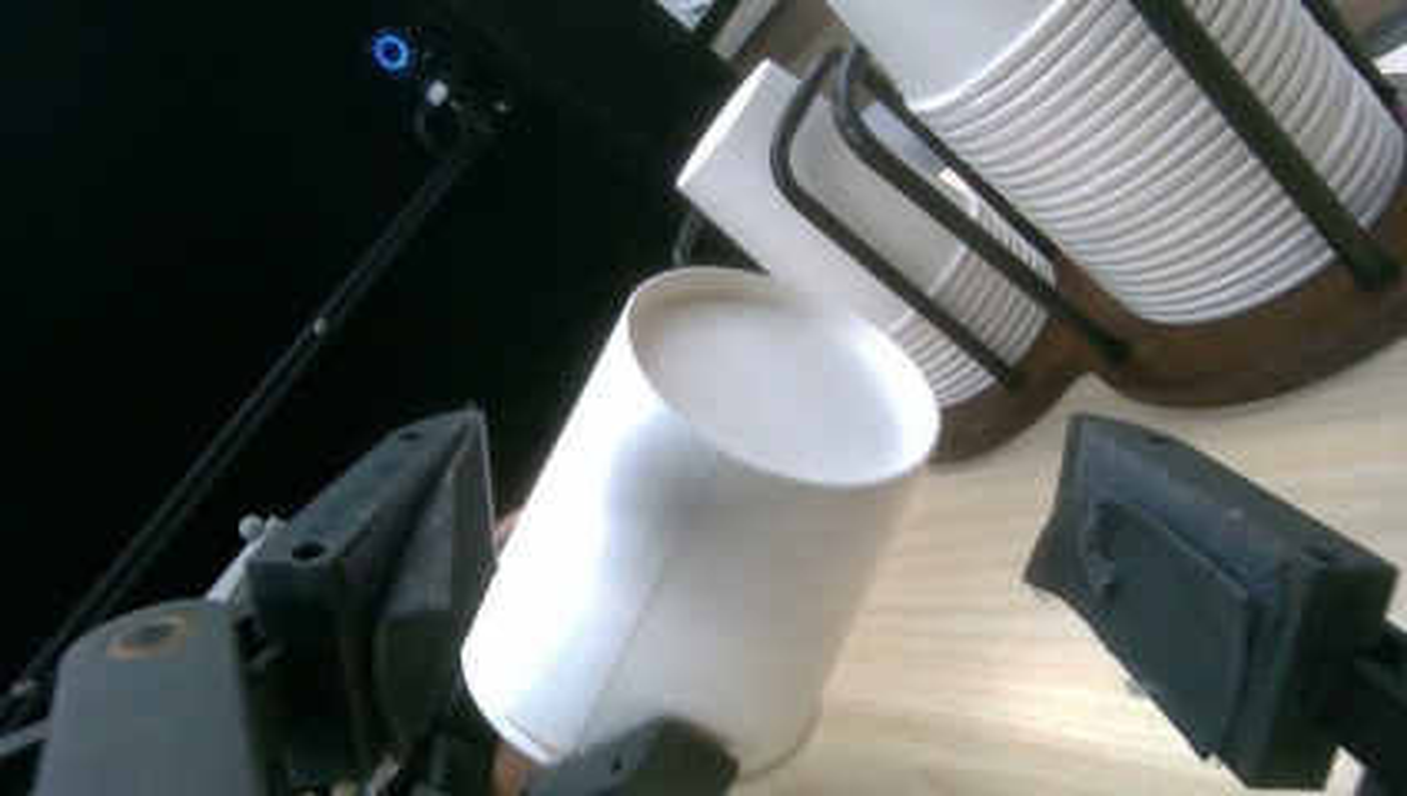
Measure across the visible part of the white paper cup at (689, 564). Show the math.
Physical size ~ 8.8 cm
Edges: (615, 733), (808, 296)
Size in the image = sqrt((808 - 615)**2 + (733 - 296)**2) = 478 px
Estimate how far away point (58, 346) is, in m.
1.383
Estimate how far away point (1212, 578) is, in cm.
6.7
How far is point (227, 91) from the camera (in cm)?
149.2
